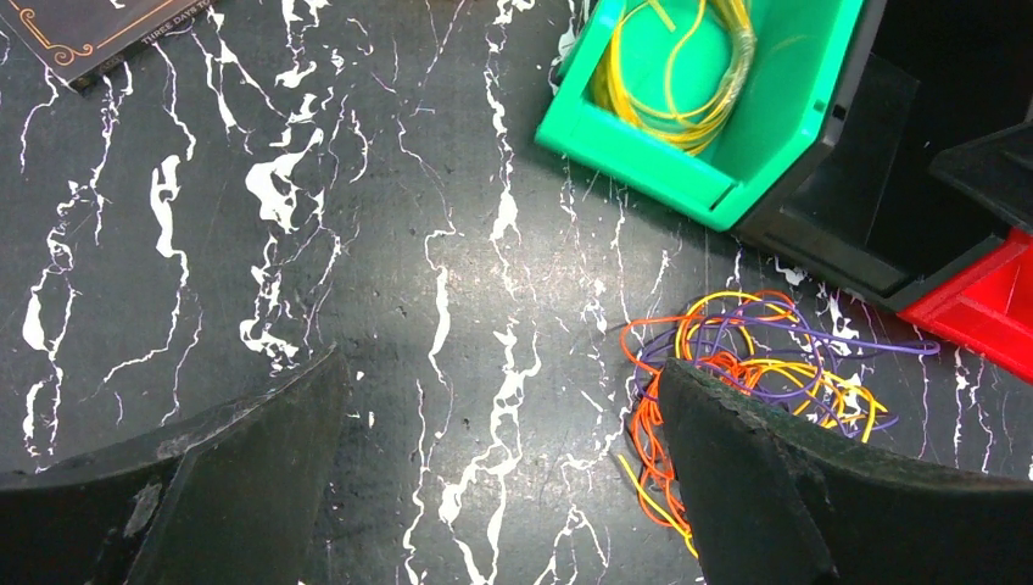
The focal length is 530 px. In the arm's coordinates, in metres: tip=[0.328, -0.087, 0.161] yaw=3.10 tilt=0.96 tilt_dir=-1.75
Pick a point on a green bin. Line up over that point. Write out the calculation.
Green bin: pixel (708, 185)
Going straight down, the gripper lands at: (450, 347)
Offset right in the picture ≈ 0.127 m
Offset up in the picture ≈ 0.084 m
Picture right, in the arm's axes = (cos(yaw), sin(yaw)) = (cos(3.10), sin(3.10)) = (-0.999, 0.042)
Picture up, in the arm's axes = (-sin(yaw), cos(yaw)) = (-0.042, -0.999)
Move = offset right × picture right + offset up × picture up = 0.127 × (-0.999, 0.042) + 0.084 × (-0.042, -0.999) = (-0.130, -0.079) m
New position = tip + move = (0.328, -0.087) + (-0.130, -0.079) = (0.198, -0.166) m
Length of the move = √((-0.130)² + (-0.079)²) = 0.152 m
Already lined up (within 0.02 m)? 0.152 ≥ 0.02, so no
